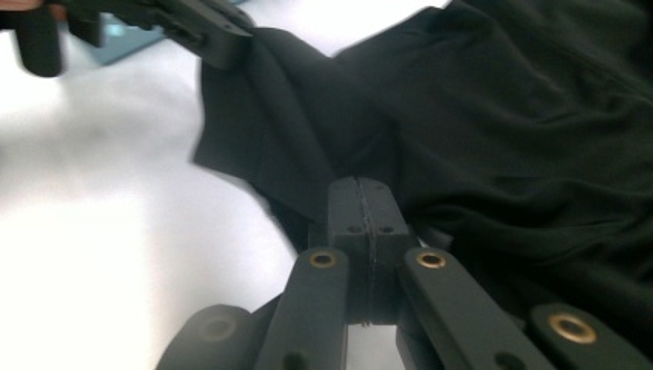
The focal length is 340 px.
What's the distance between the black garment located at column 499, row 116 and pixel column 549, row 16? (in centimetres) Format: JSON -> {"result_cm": 9.4}
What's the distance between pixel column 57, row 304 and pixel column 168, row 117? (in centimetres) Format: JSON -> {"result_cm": 13.1}
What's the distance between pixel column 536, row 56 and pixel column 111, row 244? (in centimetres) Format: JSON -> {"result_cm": 27.1}
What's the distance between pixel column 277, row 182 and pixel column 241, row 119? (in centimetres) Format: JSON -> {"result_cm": 4.3}
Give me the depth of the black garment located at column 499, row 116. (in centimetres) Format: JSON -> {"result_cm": 18.5}
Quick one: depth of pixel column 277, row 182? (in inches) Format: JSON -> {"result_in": 6.6}
